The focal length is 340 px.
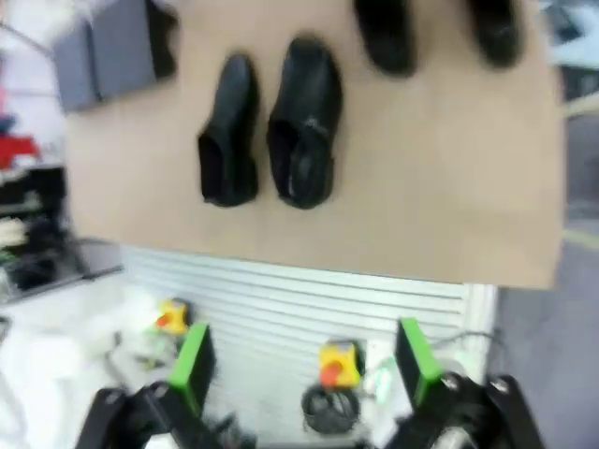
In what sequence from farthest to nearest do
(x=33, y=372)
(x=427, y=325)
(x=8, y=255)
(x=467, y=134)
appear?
(x=8, y=255)
(x=33, y=372)
(x=427, y=325)
(x=467, y=134)

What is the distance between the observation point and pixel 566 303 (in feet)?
3.421

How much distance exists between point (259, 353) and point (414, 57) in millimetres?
743

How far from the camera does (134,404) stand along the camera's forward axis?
0.089 m

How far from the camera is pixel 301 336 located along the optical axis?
2.500 ft

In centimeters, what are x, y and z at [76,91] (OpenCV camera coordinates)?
(-56.8, -35.4, 68.3)

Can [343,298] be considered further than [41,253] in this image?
No

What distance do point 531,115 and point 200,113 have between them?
1.840 feet

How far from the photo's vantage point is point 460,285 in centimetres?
58.2

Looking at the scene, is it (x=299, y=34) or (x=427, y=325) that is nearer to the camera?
(x=299, y=34)

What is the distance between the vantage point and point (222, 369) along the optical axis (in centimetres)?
91.0

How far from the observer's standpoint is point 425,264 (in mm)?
473

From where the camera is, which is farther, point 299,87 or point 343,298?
point 343,298

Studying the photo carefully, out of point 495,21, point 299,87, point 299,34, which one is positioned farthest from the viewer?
point 299,34

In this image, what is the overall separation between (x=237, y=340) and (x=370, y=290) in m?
0.400

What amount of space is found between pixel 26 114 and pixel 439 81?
3703mm

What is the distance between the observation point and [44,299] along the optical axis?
95.5cm

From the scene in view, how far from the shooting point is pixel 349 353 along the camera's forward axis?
0.660m

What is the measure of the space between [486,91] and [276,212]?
380 millimetres

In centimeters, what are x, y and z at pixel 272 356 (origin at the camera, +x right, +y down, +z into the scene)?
(-6.7, 31.8, 81.6)

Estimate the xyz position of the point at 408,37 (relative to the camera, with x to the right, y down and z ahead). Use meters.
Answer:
(0.132, -0.234, 0.354)

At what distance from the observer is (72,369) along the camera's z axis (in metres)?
0.666

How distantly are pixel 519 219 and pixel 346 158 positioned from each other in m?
0.269
